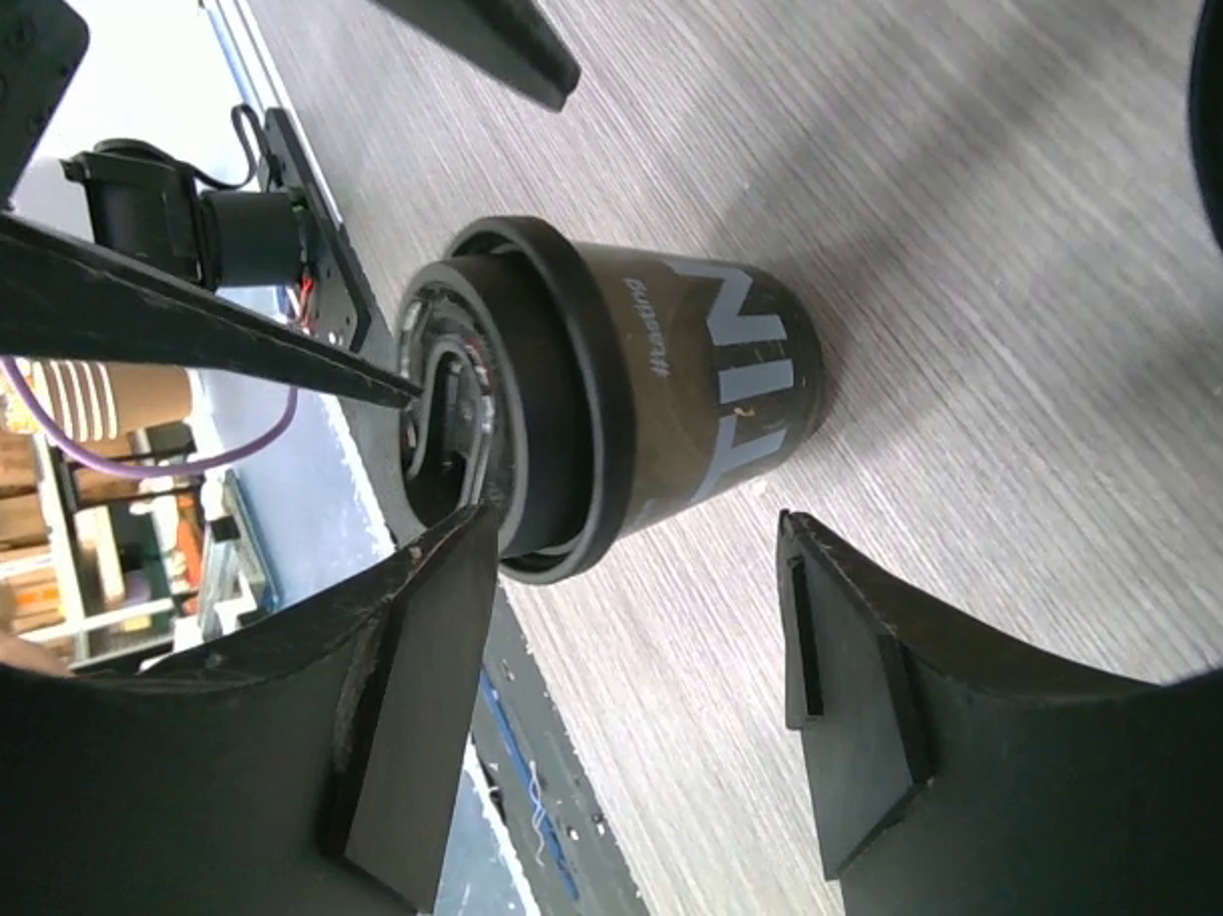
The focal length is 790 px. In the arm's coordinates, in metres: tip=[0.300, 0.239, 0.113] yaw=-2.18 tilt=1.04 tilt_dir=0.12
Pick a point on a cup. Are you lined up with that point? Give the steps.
Cup: at (609, 384)
Where the gripper would land if lowered straight down: (909, 458)
Gap right in the picture ≈ -0.013 m
Gap up in the picture ≈ 0.025 m
Picture right, in the arm's axes = (cos(yaw), sin(yaw)) = (cos(-2.18), sin(-2.18)) = (-0.572, -0.820)
Picture up, in the arm's axes = (-sin(yaw), cos(yaw)) = (0.820, -0.572)
Move = gap right * picture right + gap up * picture up = -0.013 * (-0.572, -0.820) + 0.025 * (0.820, -0.572) = (0.028, -0.004) m
Goal = tip + move = (0.300, 0.239) + (0.028, -0.004) = (0.328, 0.235) m
Length of the move = sqrt(0.028^2 + (-0.004)^2) = 0.028 m
Lined up (within 0.02 m)? 0.028 >= 0.02, so no
